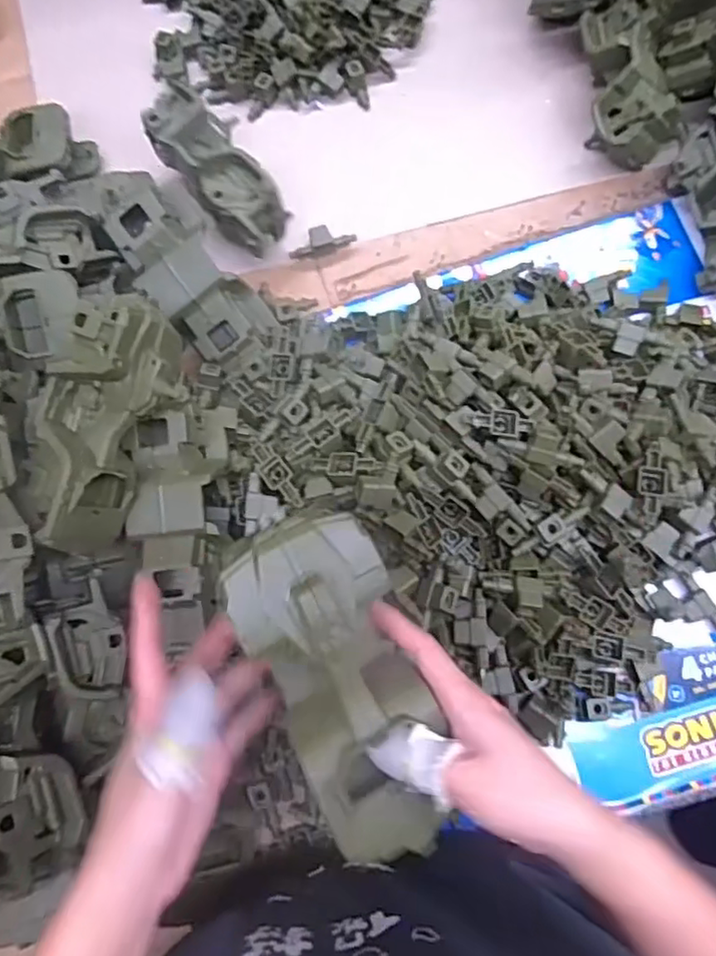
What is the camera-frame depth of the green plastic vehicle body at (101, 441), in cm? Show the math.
Edges: (150, 302), (37, 541)
True span across the view ≈ 18.4 cm
Apparent span = √((150 - 37)² + (541 - 302)²) = 264 px
Focal length ≈ 640 px
Distance = focal length × true span / apparent span = 640 × 18.4 / 264 = 44.6 cm
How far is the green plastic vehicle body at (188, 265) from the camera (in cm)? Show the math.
Edges: (109, 173), (249, 362)
True span across the view ≈ 20.5 cm
Apparent span = √((249 - 109)² + (362 - 173)²) = 235 px
Distance = focal length × true span / apparent span = 640 × 20.5 / 235 = 55.8 cm
